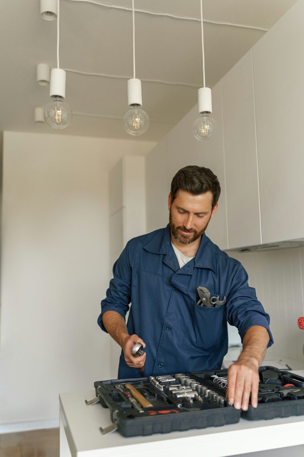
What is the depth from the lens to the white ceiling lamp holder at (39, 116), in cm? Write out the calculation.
Opposite edges: (39, 107), (39, 122)
Physical span across the line of sight ≈ 13.0 cm
Apparent span = 122 − 107 = 15 px
Focal length ≈ 410 px
Distance = focal length × physical span / apparent span = 410 × 13.0 / 15 = 355.3 cm
